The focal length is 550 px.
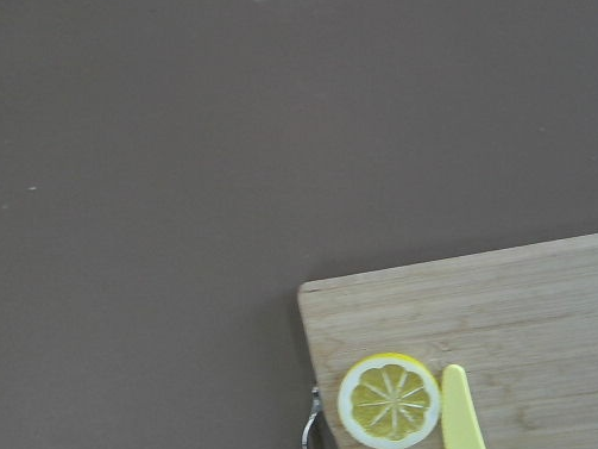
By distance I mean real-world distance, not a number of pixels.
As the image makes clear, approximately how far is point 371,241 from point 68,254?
0.601 feet

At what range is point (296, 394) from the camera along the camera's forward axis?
342 millimetres

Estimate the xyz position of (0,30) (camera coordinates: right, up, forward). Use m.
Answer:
(-0.169, 0.110, 0.321)

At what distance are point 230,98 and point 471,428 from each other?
0.753 feet

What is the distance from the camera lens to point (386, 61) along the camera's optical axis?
0.977 ft

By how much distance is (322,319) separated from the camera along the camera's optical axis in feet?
1.02

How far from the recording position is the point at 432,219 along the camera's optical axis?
1.021 feet

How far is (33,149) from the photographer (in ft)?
1.09

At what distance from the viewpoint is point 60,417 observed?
36.6 cm

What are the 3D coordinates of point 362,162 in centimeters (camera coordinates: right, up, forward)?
(3.6, 3.5, 31.0)

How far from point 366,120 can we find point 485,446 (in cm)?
19.8

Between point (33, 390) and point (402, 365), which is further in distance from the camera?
point (33, 390)

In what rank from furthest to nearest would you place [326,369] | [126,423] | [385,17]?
[126,423], [326,369], [385,17]

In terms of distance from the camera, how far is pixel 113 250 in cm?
33.9

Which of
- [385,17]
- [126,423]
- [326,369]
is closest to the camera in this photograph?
[385,17]

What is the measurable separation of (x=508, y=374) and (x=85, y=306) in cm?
25.5

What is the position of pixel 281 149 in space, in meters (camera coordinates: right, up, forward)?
(-0.010, 0.043, 0.315)

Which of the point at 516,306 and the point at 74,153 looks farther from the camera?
the point at 74,153

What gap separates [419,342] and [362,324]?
3.3 centimetres

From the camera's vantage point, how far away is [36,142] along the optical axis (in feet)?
1.09

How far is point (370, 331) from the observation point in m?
0.31

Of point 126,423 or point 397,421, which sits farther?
point 126,423

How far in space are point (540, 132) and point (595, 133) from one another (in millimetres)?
29
